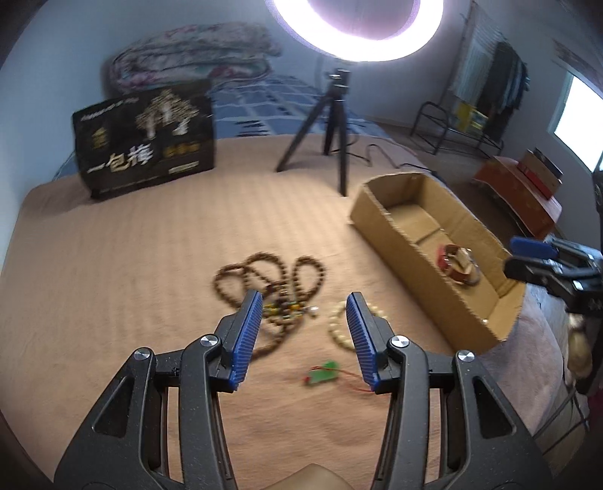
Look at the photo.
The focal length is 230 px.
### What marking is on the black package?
Gold tree design and lettering

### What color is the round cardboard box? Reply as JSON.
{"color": "brown", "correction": "the cardboard box is rectangular, not round"}

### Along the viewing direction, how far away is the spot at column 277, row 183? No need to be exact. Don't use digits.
thirty-six centimetres

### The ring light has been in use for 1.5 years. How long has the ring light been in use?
The ring light has been in use for 1.5 years.

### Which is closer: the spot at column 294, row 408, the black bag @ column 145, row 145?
the spot at column 294, row 408

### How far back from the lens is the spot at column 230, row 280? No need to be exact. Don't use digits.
twenty-three centimetres

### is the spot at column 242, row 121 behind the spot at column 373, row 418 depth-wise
yes

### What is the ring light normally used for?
Lighting photos or videos

